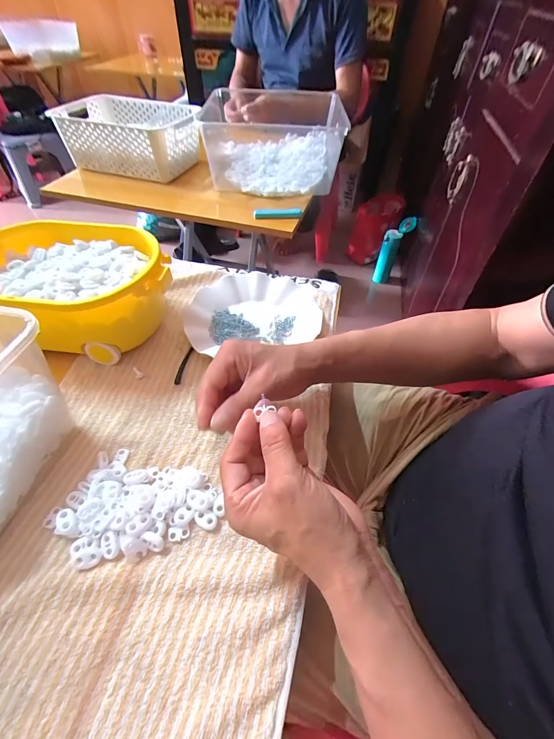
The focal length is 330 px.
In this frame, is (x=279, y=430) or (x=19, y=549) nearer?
(x=279, y=430)

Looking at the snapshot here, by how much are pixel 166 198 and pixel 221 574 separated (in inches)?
28.50

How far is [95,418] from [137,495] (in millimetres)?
119

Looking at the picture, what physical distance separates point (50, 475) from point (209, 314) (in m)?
0.267

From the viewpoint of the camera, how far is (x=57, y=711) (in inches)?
8.87

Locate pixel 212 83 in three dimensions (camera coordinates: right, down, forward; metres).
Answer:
(-0.298, -1.335, 1.539)

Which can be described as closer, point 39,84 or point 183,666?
point 183,666

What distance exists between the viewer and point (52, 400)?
30.1 cm

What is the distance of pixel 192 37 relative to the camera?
51.52 inches

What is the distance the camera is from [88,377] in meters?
0.402

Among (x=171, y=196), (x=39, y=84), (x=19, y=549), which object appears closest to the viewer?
(x=19, y=549)

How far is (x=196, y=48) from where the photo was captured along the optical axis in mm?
1354

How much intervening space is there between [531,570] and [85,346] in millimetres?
455

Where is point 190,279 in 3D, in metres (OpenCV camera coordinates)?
(-0.138, -0.144, 0.528)

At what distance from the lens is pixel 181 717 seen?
224mm

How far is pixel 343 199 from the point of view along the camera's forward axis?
1786 millimetres

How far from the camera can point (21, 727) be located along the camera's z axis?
220 mm

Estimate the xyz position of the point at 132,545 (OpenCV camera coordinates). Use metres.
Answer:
(-0.122, 0.149, 0.279)

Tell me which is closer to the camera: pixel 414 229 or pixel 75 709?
pixel 75 709

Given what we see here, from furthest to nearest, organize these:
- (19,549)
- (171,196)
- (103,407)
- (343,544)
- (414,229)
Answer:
(414,229)
(171,196)
(103,407)
(19,549)
(343,544)

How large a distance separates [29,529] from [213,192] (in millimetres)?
716

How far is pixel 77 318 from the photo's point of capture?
0.349 meters

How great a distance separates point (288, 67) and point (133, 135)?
0.767 meters
